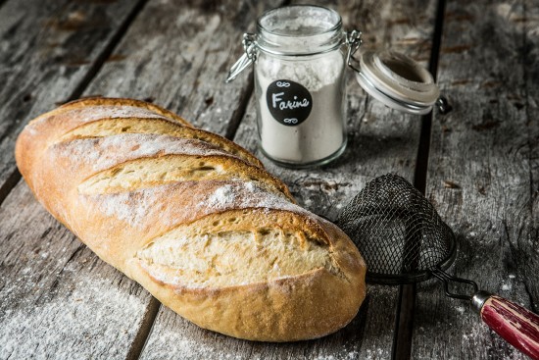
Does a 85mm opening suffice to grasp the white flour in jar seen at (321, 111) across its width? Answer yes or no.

Yes

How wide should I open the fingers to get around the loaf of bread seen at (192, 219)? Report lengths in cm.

11.4

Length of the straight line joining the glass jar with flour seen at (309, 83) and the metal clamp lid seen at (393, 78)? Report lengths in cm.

6.8

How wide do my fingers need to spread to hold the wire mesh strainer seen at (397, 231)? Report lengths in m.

0.081

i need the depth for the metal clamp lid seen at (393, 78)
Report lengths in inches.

34.1

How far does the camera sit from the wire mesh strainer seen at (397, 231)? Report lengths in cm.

79.7

